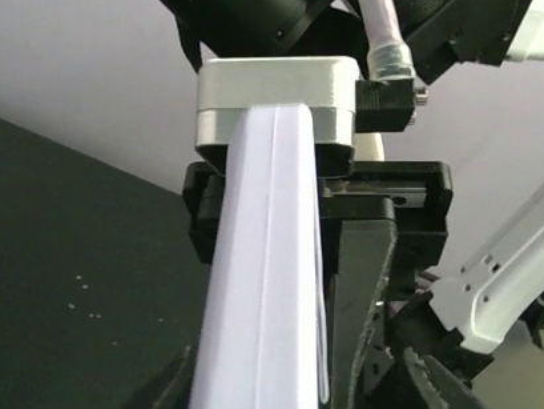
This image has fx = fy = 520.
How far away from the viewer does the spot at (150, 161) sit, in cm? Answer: Estimated at 80.2 cm.
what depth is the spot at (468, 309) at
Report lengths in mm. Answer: About 430 mm from the camera.
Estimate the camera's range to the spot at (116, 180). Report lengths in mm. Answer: Maybe 715 mm.
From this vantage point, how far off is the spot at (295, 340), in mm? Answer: That's 75 mm.
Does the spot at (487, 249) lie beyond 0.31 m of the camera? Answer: Yes.
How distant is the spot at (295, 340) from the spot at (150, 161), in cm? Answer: ~75.5 cm
